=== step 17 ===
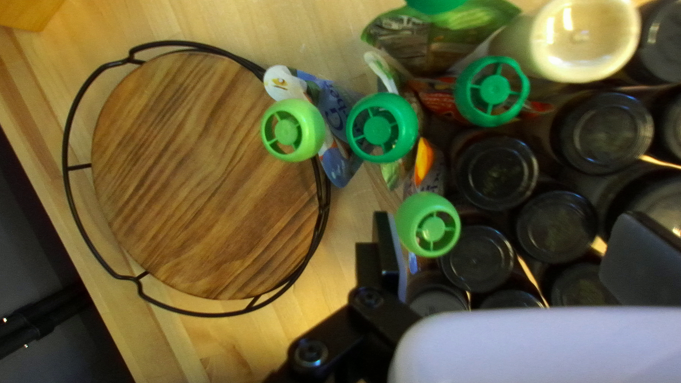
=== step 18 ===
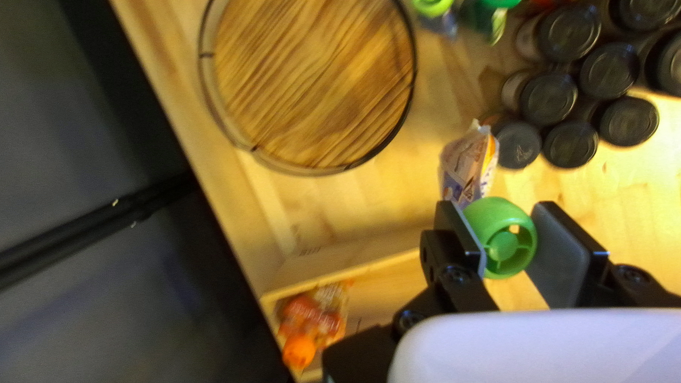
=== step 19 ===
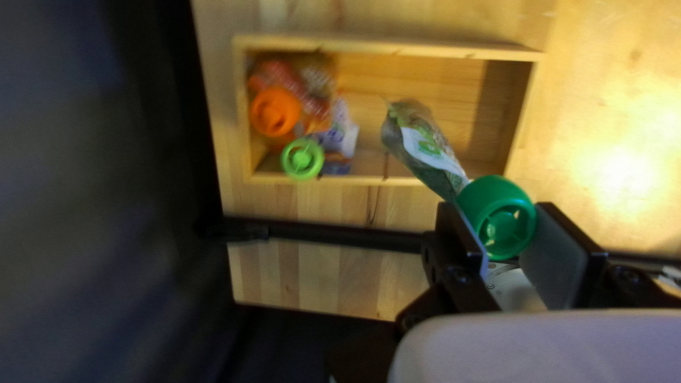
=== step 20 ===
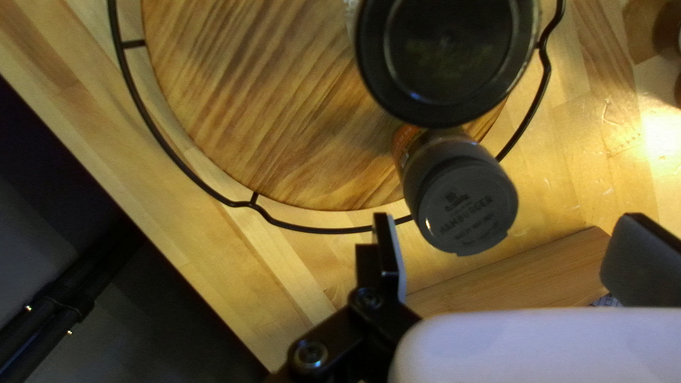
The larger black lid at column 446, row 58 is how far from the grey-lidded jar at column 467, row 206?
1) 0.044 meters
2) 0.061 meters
2
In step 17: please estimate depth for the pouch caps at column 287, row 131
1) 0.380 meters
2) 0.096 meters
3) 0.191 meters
3
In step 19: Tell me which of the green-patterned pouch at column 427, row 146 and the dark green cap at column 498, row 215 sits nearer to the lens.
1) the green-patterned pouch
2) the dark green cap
2
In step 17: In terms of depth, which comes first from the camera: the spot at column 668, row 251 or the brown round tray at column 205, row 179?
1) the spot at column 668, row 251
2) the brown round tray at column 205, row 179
1
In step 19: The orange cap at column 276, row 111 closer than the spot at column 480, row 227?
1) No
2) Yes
1
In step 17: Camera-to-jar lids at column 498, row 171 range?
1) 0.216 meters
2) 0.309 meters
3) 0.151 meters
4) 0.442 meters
1
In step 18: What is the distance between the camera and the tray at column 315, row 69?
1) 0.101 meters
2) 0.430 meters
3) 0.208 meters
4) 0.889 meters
2
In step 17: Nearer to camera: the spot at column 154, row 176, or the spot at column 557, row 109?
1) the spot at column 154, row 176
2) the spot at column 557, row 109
2
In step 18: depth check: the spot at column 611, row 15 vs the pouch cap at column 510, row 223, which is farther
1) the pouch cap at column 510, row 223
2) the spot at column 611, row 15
2
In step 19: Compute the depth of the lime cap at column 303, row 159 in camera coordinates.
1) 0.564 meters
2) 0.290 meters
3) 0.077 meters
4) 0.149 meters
2
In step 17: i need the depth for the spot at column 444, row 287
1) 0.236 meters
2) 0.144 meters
1
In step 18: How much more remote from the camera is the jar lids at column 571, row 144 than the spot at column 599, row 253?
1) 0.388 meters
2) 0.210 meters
2
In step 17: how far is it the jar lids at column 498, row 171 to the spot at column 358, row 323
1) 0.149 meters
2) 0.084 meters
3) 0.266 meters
1
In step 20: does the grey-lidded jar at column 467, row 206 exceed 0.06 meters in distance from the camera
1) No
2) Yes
2
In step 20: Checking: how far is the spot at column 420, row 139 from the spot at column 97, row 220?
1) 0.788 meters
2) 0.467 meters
2
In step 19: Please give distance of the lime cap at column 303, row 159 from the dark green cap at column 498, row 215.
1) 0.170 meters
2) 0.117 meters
1
